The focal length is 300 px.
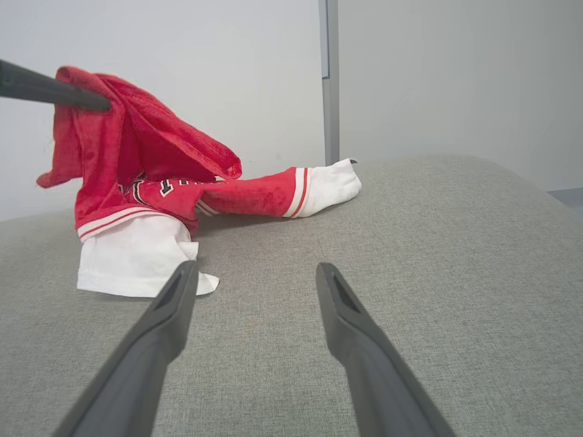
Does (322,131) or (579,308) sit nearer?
(579,308)

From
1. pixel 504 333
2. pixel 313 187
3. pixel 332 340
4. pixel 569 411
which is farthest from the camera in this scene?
pixel 313 187

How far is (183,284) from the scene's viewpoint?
0.296ft

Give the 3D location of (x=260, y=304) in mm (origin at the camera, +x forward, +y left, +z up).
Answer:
(254, 27, -74)

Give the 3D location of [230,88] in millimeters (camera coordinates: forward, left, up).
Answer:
(582, 121, 258)

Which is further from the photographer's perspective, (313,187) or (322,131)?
(322,131)

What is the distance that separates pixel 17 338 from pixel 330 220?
0.33 metres

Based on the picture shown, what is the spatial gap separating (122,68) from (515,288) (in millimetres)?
660

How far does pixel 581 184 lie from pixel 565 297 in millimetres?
815

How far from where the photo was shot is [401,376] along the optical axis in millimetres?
71

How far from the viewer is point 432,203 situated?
1.187 ft

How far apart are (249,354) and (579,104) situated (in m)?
0.90

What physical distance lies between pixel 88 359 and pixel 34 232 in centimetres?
29.5

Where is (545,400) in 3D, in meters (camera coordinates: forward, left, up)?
(0.188, -0.149, -0.108)

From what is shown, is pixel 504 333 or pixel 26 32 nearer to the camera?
pixel 504 333

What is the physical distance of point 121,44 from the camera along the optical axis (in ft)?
1.67

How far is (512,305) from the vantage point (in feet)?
0.80

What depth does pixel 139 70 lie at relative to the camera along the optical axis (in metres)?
0.54

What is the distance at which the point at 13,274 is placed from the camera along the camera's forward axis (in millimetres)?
312

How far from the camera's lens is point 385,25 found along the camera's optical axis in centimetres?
57.5

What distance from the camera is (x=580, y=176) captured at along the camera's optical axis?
824 mm

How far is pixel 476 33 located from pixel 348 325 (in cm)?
73.0

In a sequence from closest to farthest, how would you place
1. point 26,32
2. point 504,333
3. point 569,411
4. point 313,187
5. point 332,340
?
point 332,340, point 569,411, point 504,333, point 313,187, point 26,32
